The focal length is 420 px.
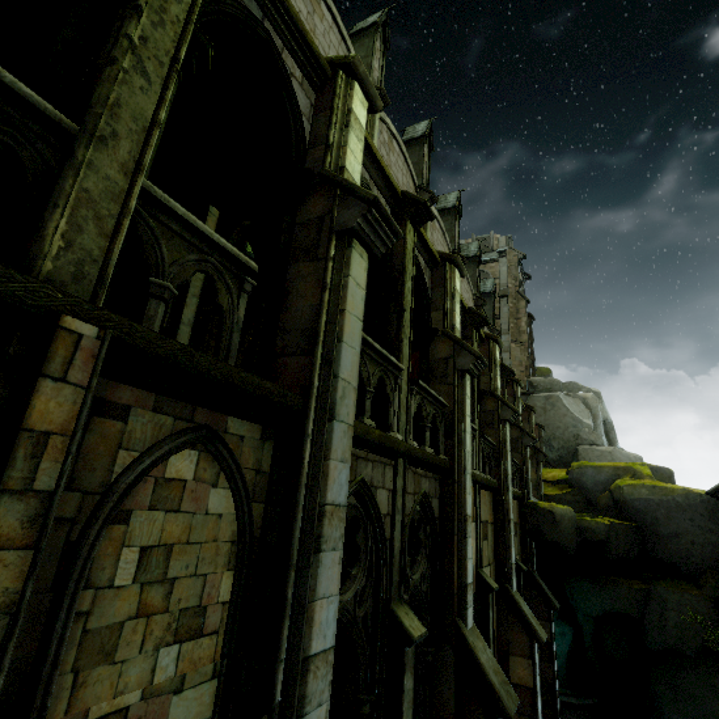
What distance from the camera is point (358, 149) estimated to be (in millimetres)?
6360

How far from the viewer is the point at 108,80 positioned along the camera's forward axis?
9.62ft

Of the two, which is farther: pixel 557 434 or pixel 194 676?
pixel 557 434

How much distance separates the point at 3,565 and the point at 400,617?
5.77 m

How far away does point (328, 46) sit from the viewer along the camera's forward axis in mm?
13054

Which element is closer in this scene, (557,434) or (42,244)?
(42,244)

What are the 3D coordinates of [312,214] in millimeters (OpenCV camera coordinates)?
(-653, -2012, 5658)

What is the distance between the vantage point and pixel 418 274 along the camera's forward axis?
10.6 metres

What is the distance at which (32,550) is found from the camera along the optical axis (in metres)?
2.26

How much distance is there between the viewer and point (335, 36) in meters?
13.6

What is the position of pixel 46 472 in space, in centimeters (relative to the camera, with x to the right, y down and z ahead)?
(-179, 64, 234)

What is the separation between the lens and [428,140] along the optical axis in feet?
72.3

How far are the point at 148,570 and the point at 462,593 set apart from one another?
7.57 metres

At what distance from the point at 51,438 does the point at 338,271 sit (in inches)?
143

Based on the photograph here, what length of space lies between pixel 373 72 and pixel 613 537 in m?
23.8

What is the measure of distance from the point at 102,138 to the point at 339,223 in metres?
2.91

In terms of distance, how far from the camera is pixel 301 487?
4.34 m

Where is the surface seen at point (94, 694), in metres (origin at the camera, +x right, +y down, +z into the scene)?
(-1.75, 2.20, 2.78)

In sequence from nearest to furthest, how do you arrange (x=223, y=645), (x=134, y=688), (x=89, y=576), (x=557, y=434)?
(x=89, y=576) → (x=134, y=688) → (x=223, y=645) → (x=557, y=434)

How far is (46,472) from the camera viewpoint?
2336 mm

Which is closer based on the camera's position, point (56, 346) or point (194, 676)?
point (56, 346)

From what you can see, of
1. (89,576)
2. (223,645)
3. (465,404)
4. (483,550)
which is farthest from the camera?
(483,550)

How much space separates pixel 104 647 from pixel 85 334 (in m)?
2.13
